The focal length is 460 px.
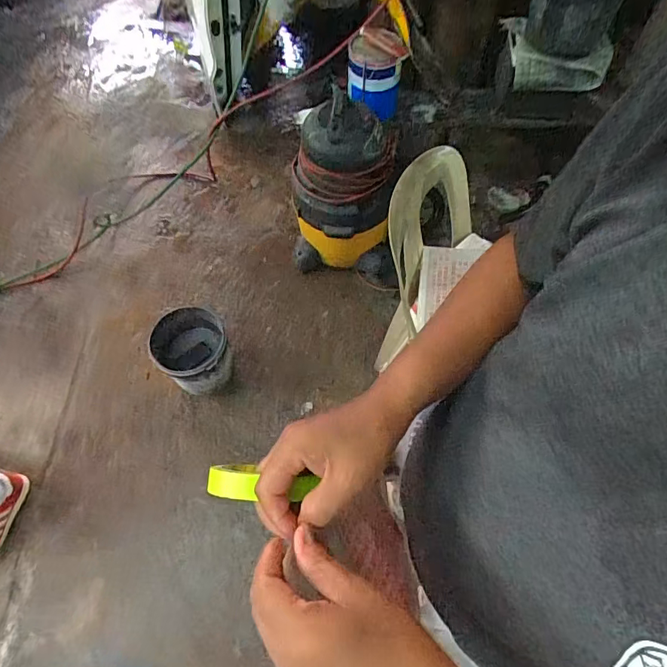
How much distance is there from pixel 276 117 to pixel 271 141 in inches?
19.20

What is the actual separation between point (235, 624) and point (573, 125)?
2.219 metres

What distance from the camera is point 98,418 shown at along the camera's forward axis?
1.561 meters

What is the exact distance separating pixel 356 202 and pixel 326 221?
13.6cm

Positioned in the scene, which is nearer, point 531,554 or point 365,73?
point 531,554

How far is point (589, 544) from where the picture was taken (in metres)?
0.267

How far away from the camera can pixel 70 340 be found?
1754 millimetres

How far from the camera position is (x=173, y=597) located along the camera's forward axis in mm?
1362

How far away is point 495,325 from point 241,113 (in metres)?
1.976

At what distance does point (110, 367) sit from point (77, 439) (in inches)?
11.31

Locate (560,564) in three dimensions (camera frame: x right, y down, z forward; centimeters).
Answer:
(14.1, 14.3, 28.5)

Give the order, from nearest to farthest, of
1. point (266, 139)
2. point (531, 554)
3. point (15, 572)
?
point (531, 554), point (15, 572), point (266, 139)

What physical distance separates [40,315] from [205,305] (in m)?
0.634

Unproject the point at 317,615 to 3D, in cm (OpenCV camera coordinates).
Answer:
(-0.9, 16.5, 27.0)

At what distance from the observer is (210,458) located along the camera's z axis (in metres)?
1.526

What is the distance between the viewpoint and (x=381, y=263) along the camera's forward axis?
5.871 feet

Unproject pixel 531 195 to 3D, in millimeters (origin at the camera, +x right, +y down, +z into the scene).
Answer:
(836, -583, 1947)

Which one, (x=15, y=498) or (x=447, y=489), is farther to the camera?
(x=15, y=498)

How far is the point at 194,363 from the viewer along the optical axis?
1.548 m

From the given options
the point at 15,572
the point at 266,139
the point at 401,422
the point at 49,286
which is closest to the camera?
the point at 401,422

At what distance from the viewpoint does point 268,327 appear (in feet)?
5.624

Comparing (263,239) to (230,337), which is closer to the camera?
(230,337)

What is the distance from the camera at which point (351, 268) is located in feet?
5.927
